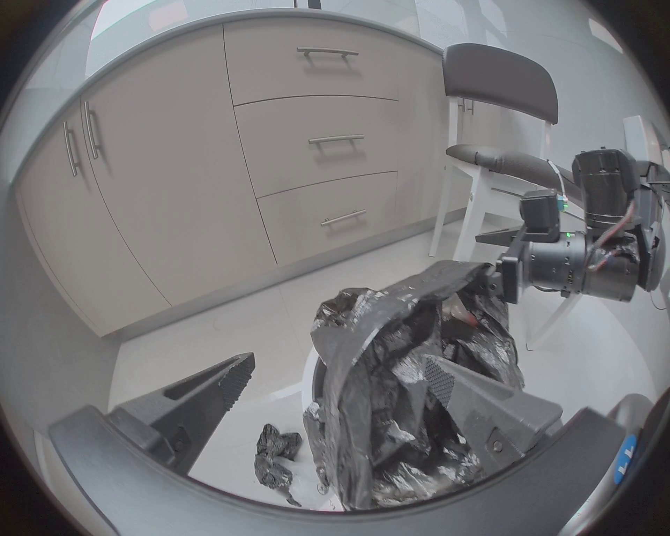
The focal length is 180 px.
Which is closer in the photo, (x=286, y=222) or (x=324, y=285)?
(x=286, y=222)

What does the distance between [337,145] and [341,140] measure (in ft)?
0.057

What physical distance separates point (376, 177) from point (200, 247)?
0.551 metres

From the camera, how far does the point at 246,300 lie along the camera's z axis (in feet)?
1.996

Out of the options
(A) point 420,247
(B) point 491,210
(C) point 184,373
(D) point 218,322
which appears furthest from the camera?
(A) point 420,247

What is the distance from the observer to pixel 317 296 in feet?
1.970

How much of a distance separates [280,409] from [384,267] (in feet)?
1.893

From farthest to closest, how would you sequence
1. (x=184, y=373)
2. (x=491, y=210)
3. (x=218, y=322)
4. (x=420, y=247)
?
1. (x=420, y=247)
2. (x=218, y=322)
3. (x=184, y=373)
4. (x=491, y=210)

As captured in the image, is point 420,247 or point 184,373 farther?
point 420,247

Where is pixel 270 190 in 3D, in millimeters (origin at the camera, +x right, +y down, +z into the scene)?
(-161, -197, 418)

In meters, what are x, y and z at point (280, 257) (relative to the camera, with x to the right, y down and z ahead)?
(-0.167, -0.034, 0.540)

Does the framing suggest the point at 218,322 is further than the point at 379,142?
Yes

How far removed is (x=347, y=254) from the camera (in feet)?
2.416

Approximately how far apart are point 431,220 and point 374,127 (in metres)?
0.591

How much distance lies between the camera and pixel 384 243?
790mm

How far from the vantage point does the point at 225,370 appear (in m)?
0.068

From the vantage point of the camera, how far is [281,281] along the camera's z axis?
0.669 metres

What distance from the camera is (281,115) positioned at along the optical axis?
323 mm

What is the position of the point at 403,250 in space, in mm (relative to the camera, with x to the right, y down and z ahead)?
(302, -81, 759)

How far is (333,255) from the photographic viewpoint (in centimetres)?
70.6

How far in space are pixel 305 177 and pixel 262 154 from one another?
12.4cm

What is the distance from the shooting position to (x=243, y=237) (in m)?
0.453

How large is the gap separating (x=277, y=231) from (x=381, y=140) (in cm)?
41.0
